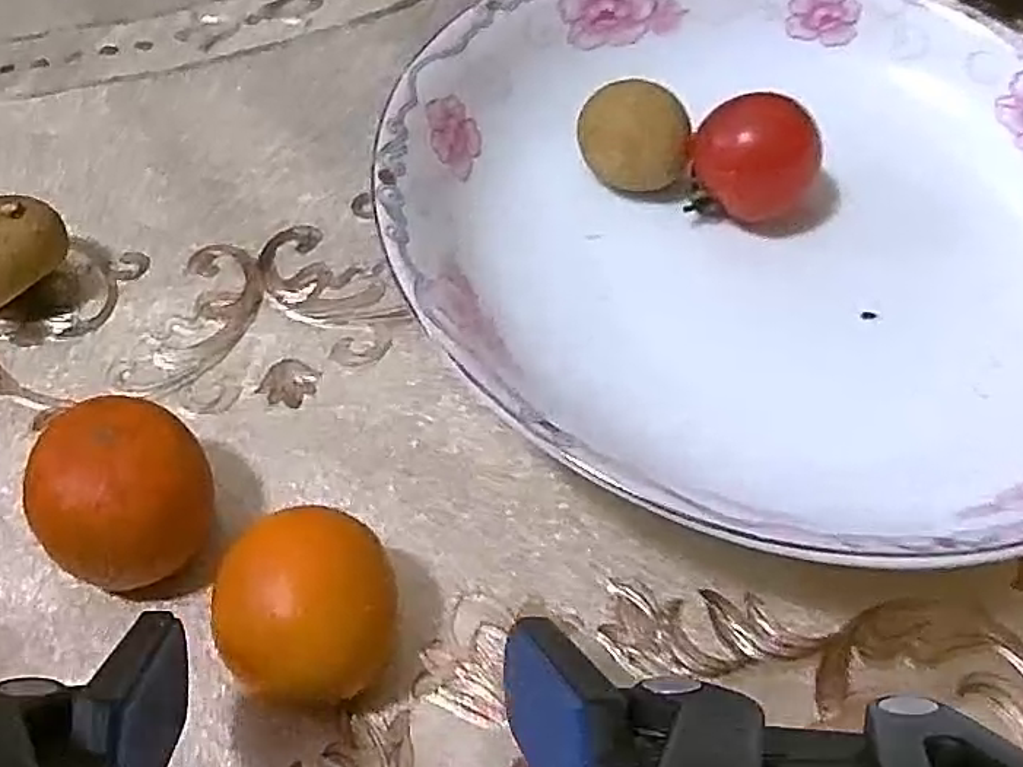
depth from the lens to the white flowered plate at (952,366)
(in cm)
20.0 cm.
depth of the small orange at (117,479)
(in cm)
18.2 cm.
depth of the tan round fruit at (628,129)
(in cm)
22.8 cm.
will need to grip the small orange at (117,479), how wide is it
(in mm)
34 mm.
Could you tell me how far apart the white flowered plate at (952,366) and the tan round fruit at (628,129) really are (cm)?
8.7 cm.
